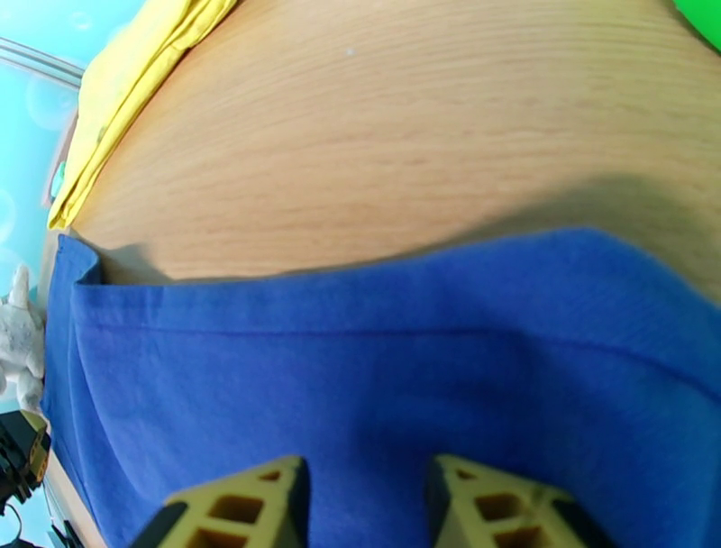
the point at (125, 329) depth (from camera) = 17.0 cm
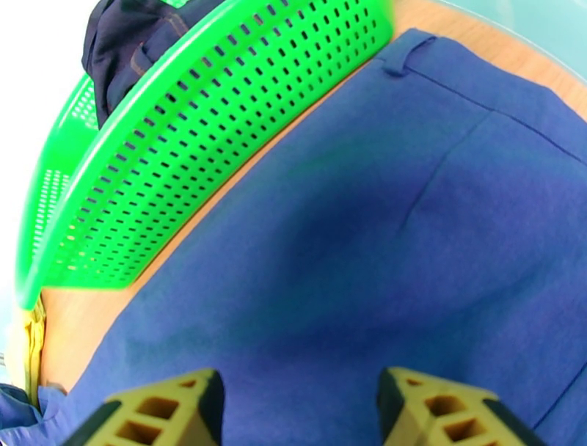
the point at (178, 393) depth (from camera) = 7.0 cm
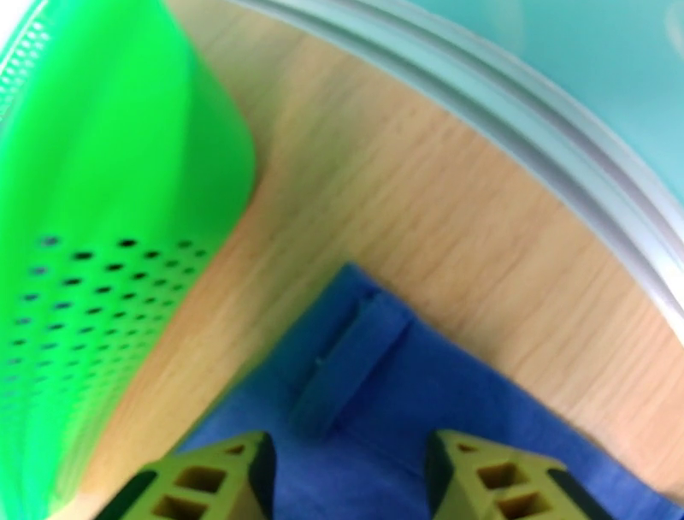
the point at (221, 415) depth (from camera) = 11.8 cm
